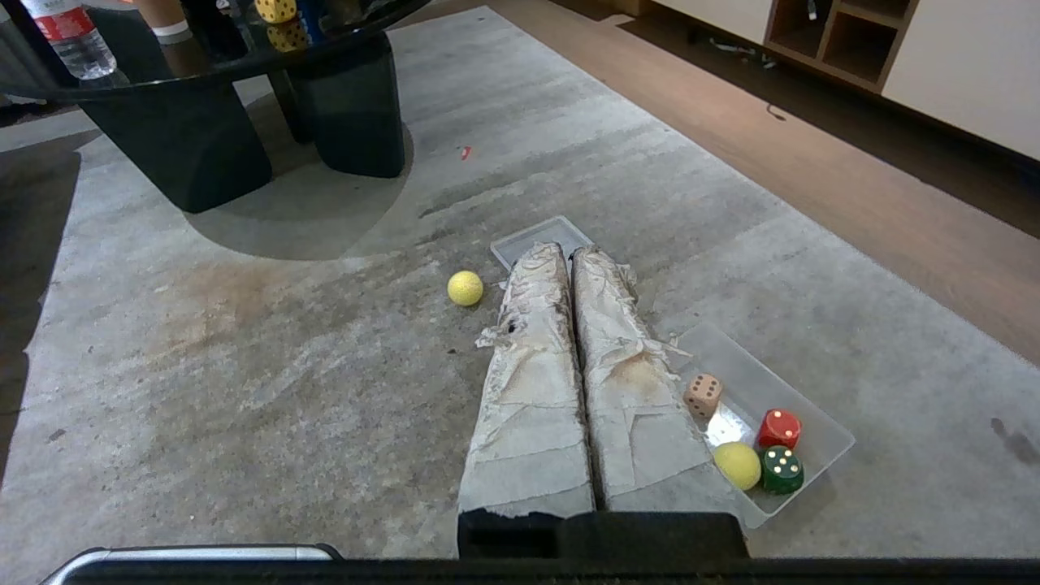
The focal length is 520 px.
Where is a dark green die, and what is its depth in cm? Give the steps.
Location: (782, 470)
Edges: (780, 446), (783, 494)
Size in the image = √((783 - 780)² + (494 - 446)²) = 48 px
Actual size ≈ 6.2 cm
Distance = focal length · actual size / size in the image = 520 · 6.2 / 48 = 67.2 cm
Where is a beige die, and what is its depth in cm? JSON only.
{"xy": [703, 395], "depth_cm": 76.8}
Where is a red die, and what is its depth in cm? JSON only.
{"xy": [779, 427], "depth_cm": 71.9}
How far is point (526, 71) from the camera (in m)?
1.71
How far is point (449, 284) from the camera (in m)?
0.98
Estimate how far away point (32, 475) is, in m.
0.82
